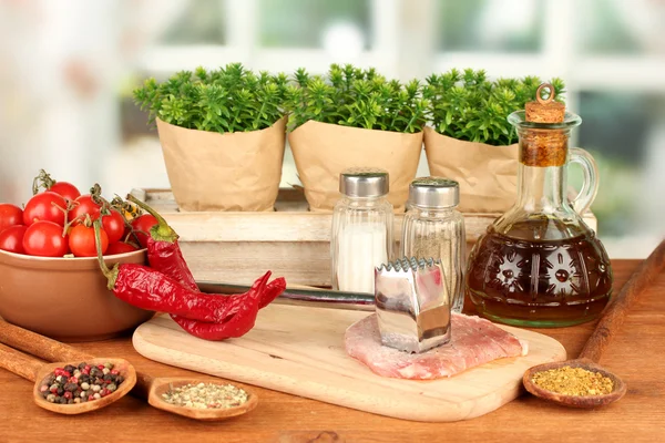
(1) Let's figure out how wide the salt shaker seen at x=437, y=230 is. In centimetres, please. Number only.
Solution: 4.8
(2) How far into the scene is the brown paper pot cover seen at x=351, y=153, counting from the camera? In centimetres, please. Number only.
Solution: 121.7
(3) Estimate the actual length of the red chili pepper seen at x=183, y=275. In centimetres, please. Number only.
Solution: 12.4
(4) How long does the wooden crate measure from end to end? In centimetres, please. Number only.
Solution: 36.8
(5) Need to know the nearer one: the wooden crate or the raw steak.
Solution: raw steak
